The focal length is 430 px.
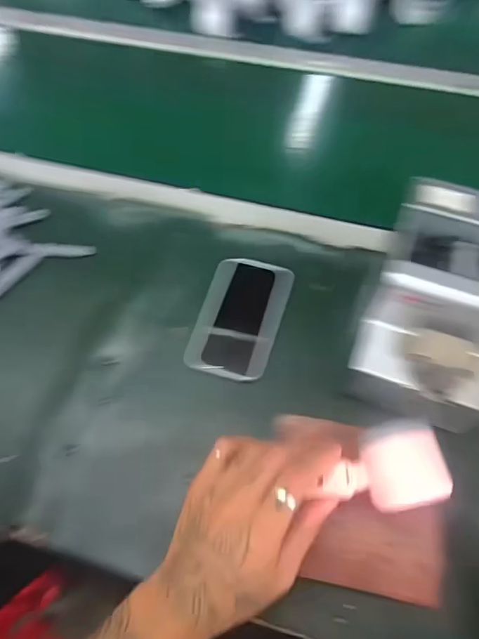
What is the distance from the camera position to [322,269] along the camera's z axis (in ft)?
1.668

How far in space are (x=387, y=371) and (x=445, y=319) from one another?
0.070 meters

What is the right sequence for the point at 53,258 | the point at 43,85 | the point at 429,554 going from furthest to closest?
the point at 43,85
the point at 53,258
the point at 429,554

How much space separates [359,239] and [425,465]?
0.954 feet

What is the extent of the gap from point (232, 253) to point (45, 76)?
0.373 m

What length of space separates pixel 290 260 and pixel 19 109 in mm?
463

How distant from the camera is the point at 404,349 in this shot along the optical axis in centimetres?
39.3

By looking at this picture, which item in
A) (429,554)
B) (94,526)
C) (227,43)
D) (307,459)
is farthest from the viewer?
(227,43)

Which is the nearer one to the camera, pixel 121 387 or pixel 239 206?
pixel 121 387

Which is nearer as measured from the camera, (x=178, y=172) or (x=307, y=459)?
(x=307, y=459)

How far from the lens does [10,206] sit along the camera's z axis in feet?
1.882

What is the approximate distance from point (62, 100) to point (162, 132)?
0.145m

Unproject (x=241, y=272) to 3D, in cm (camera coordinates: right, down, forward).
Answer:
(0.2, -5.6, 52.0)

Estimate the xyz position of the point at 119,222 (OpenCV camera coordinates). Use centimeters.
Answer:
(-15.3, -12.4, 55.2)

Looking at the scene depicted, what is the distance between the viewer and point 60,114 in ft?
2.055

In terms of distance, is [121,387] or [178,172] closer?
[121,387]

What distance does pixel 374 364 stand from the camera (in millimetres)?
396

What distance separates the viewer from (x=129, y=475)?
0.439 metres

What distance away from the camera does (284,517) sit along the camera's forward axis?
11.22 inches

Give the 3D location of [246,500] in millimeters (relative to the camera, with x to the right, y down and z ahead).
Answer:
(5, 121, 290)

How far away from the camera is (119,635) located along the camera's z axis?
30.0cm

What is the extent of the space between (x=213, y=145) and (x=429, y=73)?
1.239 feet

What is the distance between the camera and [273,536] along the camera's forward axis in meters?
0.281
